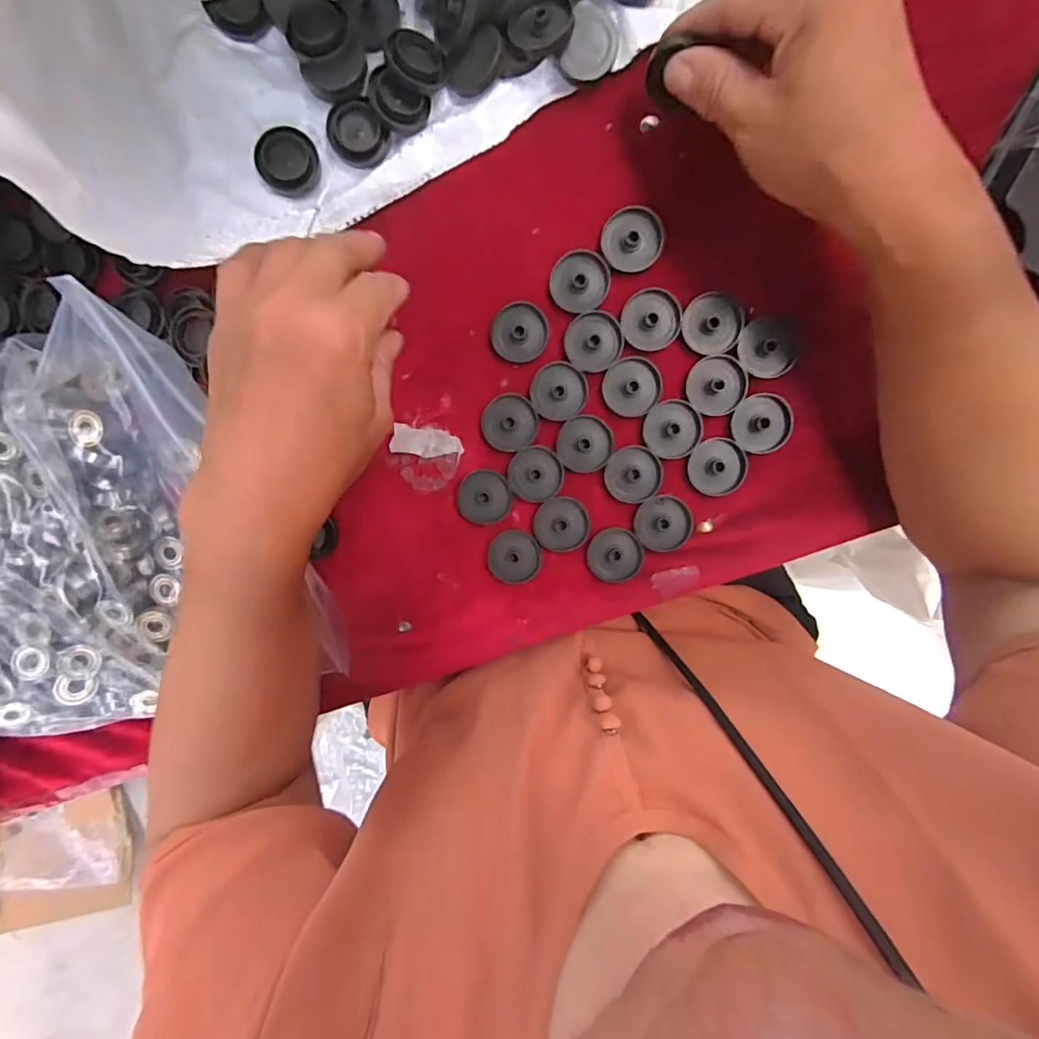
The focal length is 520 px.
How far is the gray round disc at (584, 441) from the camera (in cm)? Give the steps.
Endpoints: (584, 415), (584, 473)
True size ≈ 3.4 cm
Apparent size = 473 - 415 = 58 px
Distance = focal length × true size / apparent size = 520 × 3.4 / 58 = 30.5 cm
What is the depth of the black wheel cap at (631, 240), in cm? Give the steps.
Endpoints: (631, 206), (631, 274)
True size ≈ 3.7 cm
Apparent size = 274 - 206 = 68 px
Distance = focal length × true size / apparent size = 520 × 3.7 / 68 = 28.3 cm
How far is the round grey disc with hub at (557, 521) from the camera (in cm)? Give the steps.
Endpoints: (532, 525), (589, 525)
True size ≈ 3.5 cm
Apparent size = 589 - 532 = 57 px
Distance = focal length × true size / apparent size = 520 × 3.5 / 57 = 31.9 cm
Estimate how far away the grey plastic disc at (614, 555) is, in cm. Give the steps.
Endpoints: (585, 555), (643, 555)
True size ≈ 3.5 cm
Apparent size = 643 - 585 = 58 px
Distance = focal length × true size / apparent size = 520 × 3.5 / 58 = 31.4 cm
